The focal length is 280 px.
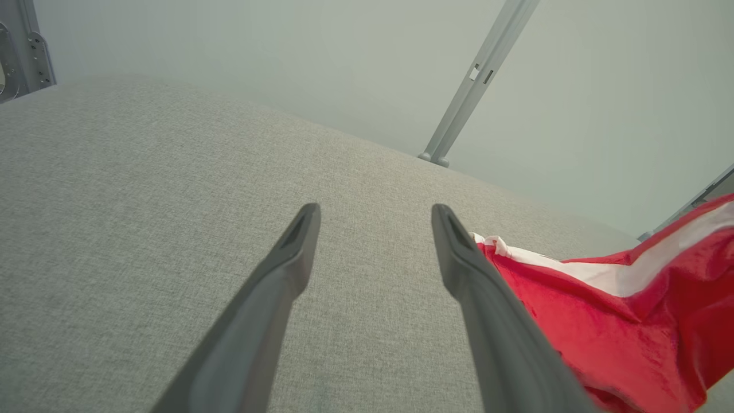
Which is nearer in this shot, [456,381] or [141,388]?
[141,388]

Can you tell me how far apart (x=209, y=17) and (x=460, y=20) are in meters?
0.523

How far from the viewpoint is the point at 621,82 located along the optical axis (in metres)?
0.683

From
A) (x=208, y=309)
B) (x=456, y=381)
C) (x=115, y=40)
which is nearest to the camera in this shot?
(x=208, y=309)

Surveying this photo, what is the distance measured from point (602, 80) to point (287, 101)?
0.788m

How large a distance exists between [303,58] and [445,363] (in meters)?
0.634

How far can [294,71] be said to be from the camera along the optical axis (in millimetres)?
634

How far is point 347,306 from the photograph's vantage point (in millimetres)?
197

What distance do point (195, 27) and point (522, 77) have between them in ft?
2.454

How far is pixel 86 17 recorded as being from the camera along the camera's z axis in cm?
53.8

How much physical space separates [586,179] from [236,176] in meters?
1.016

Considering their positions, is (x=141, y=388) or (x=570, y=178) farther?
(x=570, y=178)

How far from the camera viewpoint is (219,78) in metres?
0.634

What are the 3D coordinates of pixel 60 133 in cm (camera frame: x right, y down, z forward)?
(-26.4, -5.5, 22.5)

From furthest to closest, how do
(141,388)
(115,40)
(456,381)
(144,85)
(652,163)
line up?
(652,163) > (115,40) > (144,85) > (456,381) > (141,388)

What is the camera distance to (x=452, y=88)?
2.223 ft

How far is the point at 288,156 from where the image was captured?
12.09 inches

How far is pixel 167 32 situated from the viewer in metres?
0.569

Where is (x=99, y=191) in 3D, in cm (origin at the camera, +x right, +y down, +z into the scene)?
(-19.4, -0.4, 19.5)

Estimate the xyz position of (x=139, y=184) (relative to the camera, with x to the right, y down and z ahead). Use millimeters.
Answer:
(-177, -10, 212)

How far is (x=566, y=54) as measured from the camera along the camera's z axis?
2.104 ft

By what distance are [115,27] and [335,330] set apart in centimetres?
77.2

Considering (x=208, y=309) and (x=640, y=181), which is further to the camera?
(x=640, y=181)
